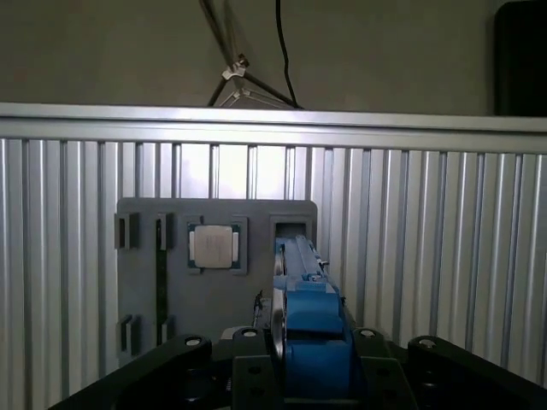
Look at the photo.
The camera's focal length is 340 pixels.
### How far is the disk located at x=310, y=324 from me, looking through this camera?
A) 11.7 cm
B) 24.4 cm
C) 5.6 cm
A)

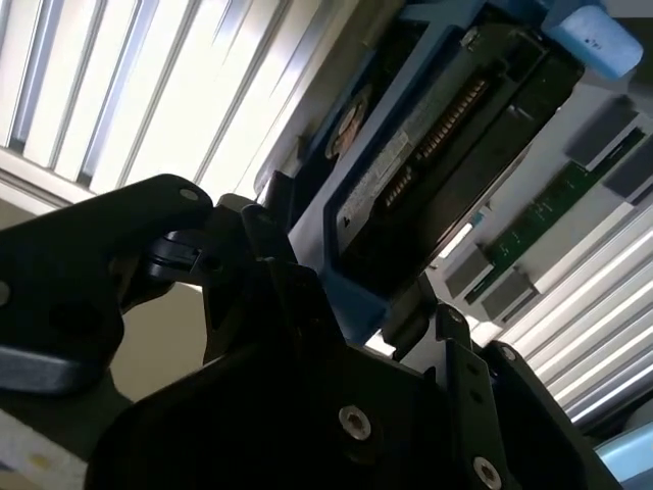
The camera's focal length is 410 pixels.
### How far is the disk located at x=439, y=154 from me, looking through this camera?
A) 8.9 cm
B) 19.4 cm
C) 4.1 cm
A)

